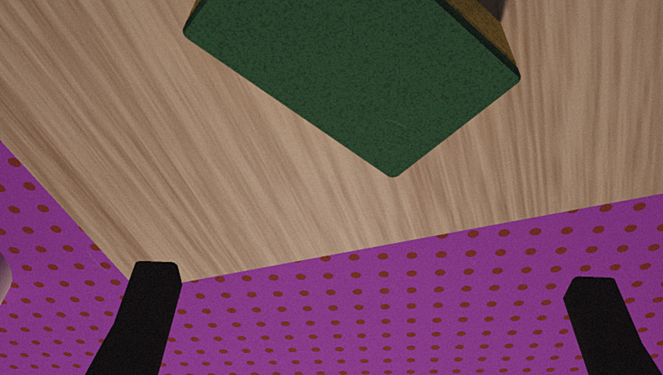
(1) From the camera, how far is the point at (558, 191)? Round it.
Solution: 27 centimetres.
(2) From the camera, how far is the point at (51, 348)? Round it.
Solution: 39 centimetres.
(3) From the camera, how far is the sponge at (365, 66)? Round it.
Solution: 19 centimetres.
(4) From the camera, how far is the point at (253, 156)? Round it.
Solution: 26 centimetres.
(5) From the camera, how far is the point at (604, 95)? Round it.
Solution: 23 centimetres.
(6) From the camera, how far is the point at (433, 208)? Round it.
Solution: 28 centimetres.
